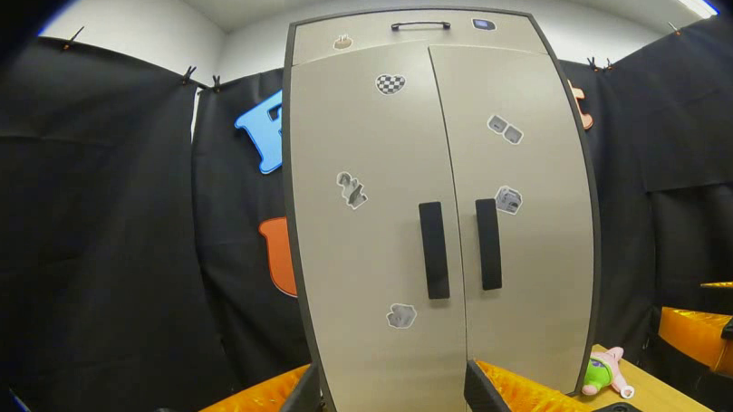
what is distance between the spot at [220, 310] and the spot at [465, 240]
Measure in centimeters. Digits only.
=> 89.7
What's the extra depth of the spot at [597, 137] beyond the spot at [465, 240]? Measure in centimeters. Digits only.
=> 44.8
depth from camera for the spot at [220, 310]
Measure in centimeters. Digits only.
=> 87.6
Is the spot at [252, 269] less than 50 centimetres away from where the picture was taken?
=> No.
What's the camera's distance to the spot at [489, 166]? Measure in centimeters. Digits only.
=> 39.2
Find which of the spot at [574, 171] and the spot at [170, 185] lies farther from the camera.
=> spot at [170, 185]
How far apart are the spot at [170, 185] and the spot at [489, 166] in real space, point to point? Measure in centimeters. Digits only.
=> 89.0
